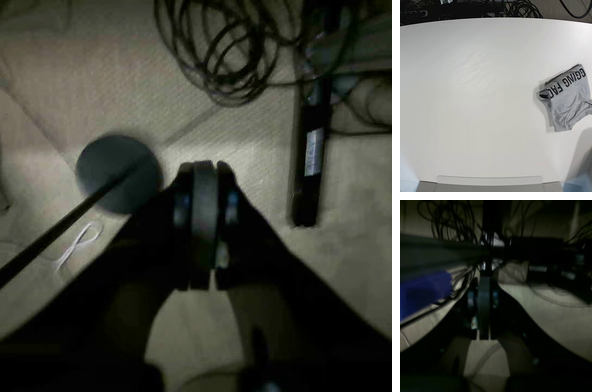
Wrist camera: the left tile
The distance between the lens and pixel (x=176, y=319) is 39.1 centimeters.
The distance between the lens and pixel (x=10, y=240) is 39.8 centimeters.
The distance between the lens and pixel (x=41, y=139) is 34.5 centimeters.
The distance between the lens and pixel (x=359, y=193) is 32.8 centimeters.
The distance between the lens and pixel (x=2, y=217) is 38.6 centimeters.
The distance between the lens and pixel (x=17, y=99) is 33.1 centimeters.
